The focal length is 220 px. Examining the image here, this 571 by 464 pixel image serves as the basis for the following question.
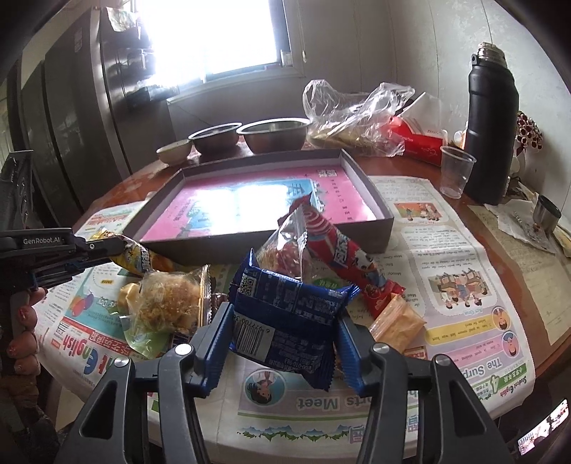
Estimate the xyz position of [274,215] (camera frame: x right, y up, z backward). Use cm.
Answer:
(-1.0, 4.1, -25.7)

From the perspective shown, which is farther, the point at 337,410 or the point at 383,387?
the point at 337,410

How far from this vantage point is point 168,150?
19.83 inches

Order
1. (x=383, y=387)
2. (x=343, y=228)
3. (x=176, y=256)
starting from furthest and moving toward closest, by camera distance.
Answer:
1. (x=176, y=256)
2. (x=343, y=228)
3. (x=383, y=387)

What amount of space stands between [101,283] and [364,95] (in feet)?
1.901

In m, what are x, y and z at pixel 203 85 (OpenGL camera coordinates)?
(-0.511, 1.054, -1.045)

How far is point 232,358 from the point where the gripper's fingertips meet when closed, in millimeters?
58

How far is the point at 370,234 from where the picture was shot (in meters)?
0.187

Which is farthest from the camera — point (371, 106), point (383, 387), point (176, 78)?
point (176, 78)

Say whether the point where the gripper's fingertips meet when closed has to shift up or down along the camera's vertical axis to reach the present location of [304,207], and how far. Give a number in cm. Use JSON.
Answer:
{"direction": "up", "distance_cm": 6.7}

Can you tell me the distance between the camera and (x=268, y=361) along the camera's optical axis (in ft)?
0.345

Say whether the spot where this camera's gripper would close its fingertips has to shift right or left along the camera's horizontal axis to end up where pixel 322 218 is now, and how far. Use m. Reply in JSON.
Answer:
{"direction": "right", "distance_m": 0.027}

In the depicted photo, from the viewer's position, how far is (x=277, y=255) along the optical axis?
141 mm

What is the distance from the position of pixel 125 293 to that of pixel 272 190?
233mm

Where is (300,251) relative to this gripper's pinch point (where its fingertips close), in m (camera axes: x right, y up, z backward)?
(0.010, 0.036, -0.007)

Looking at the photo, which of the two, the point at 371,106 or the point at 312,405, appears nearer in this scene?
the point at 312,405

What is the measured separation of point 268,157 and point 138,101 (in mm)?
956

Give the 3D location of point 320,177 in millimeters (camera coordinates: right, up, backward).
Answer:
(58, 112, -326)

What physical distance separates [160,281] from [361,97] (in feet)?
1.623

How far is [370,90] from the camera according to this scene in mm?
1071

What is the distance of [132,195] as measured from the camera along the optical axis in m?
0.436

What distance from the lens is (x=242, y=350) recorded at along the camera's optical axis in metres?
0.109

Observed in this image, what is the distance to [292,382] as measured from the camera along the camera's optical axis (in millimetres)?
125

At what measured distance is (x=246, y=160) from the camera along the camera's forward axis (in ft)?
1.192

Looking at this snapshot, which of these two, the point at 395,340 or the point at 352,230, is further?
the point at 352,230

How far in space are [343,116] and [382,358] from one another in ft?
1.431

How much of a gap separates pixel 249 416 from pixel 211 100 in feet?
5.054
